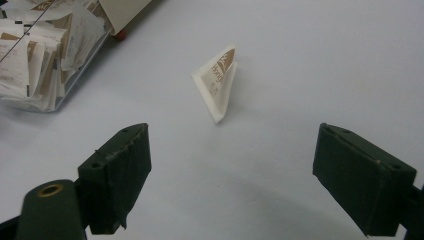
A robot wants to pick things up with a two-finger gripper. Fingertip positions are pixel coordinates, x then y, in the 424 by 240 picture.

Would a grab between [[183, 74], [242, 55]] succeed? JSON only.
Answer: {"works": false, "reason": "slips"}

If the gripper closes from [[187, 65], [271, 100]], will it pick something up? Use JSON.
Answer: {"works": false, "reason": "slips"}

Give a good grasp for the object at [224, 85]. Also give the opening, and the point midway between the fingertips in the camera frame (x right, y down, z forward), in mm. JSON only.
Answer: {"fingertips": [[210, 52], [244, 119]], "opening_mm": 89, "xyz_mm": [12, -34, 192]}

